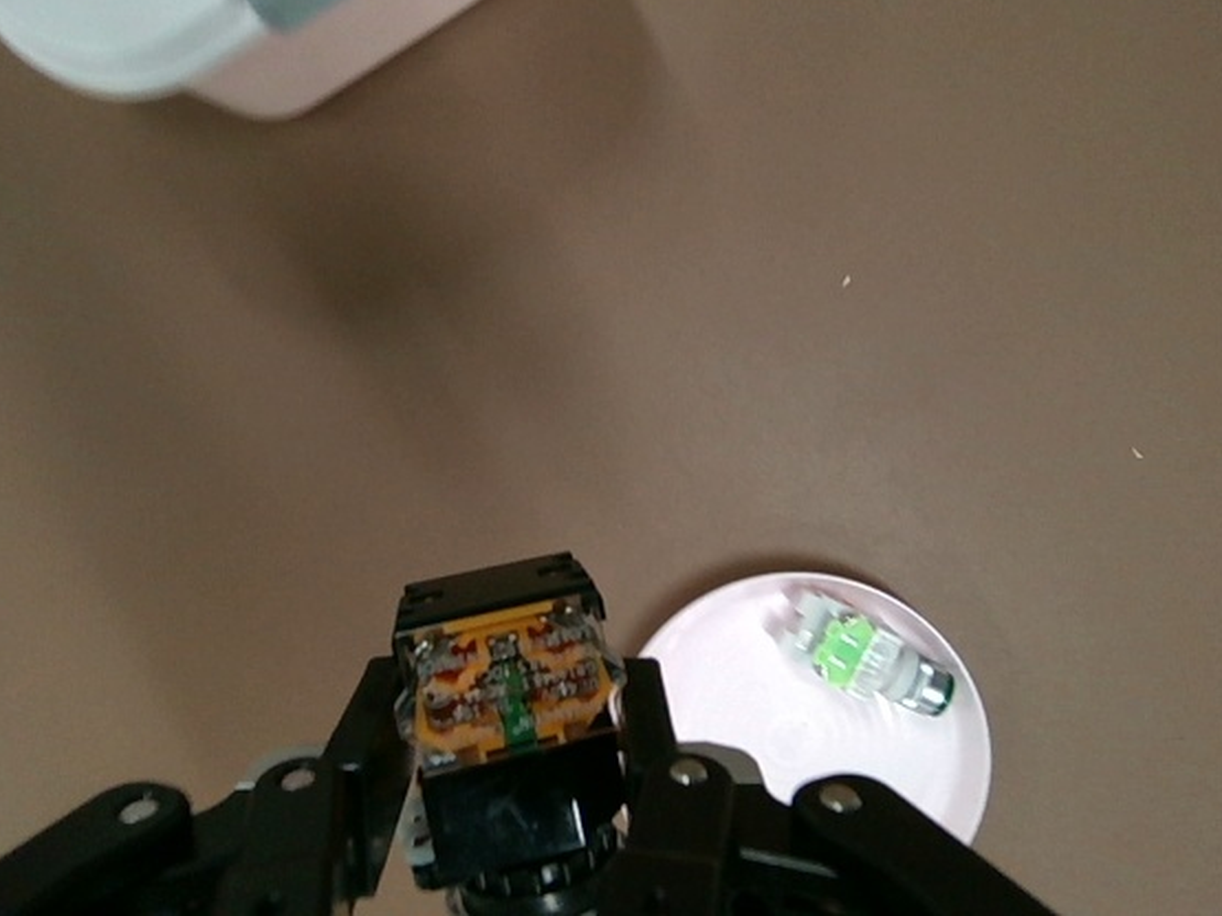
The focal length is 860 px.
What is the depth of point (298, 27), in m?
0.303
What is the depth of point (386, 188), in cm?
44.6
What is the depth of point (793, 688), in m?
0.434
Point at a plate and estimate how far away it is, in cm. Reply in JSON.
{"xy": [736, 694], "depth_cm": 43.5}
